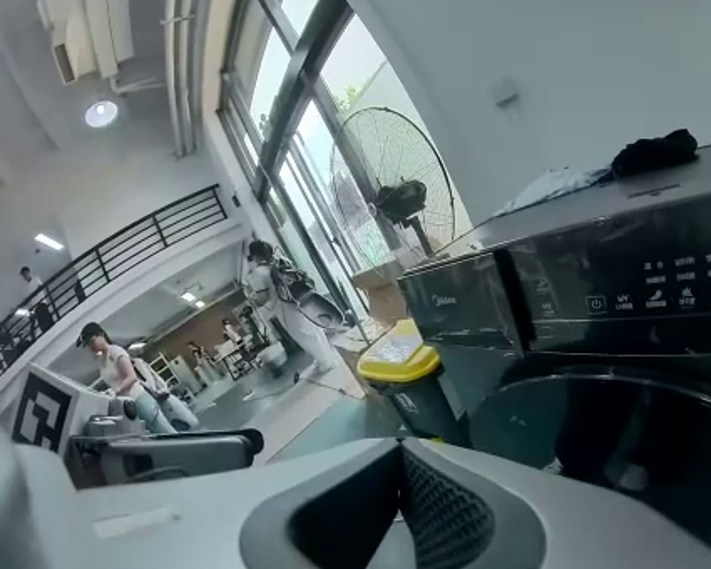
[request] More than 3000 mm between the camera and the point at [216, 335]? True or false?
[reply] true
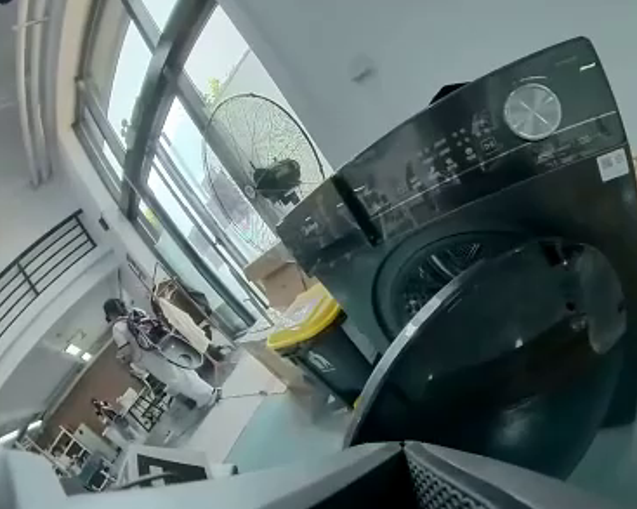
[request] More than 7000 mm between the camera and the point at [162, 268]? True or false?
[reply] false
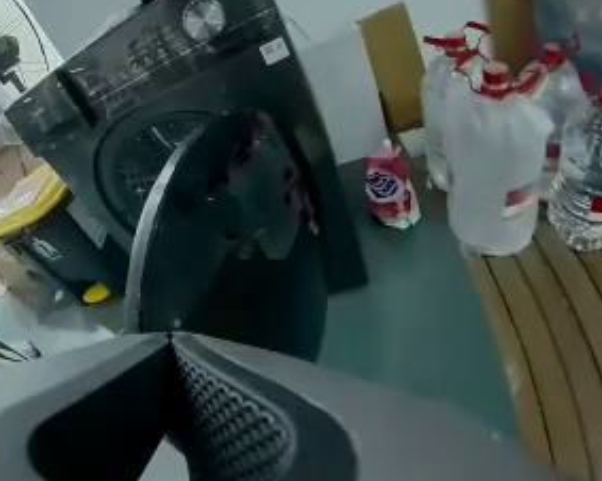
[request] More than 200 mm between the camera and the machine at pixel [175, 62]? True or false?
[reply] true
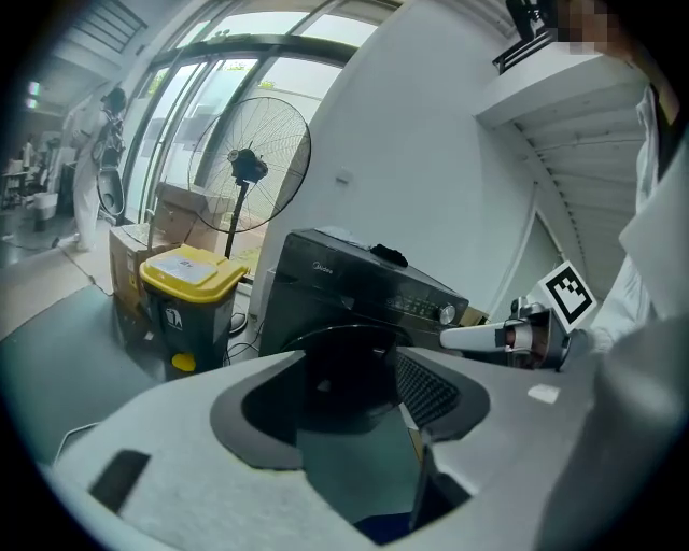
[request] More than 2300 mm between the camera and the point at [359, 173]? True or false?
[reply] false
